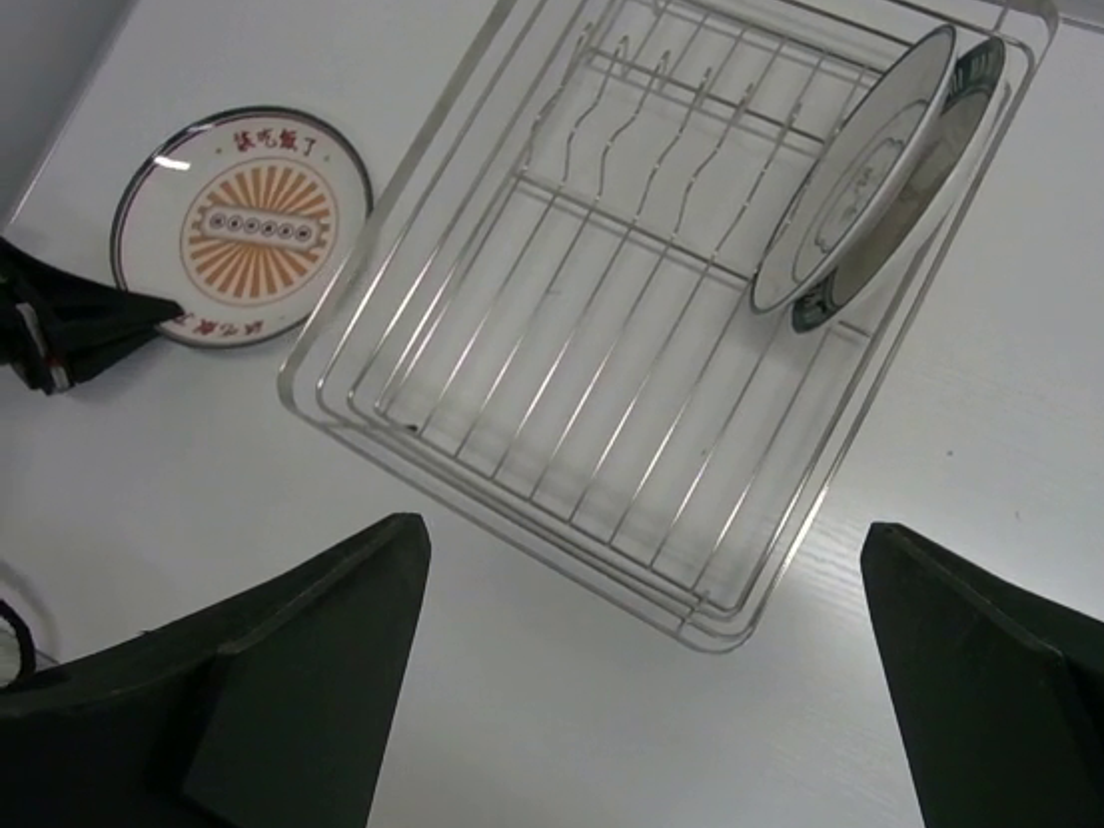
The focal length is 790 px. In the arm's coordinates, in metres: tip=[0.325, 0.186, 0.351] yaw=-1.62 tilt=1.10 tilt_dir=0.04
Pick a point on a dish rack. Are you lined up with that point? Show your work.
Dish rack: at (534, 340)
Spot straight below the gripper: (740, 589)
Gap right in the image: about -0.139 m
Gap up in the image: about 0.172 m
Image right, in the arm's axes = (cos(yaw), sin(yaw)) = (cos(-1.62), sin(-1.62)) = (-0.049, -0.999)
Image up, in the arm's axes = (-sin(yaw), cos(yaw)) = (0.999, -0.049)
Move = gap right * image right + gap up * image up = -0.139 * (-0.049, -0.999) + 0.172 * (0.999, -0.049) = (0.179, 0.130) m
Goal = tip + move = (0.325, 0.186) + (0.179, 0.130) = (0.504, 0.316) m
Distance to move = sqrt(0.179^2 + 0.130^2) = 0.221 m
Lined up (within 0.02 m)? 0.221 >= 0.02, so no
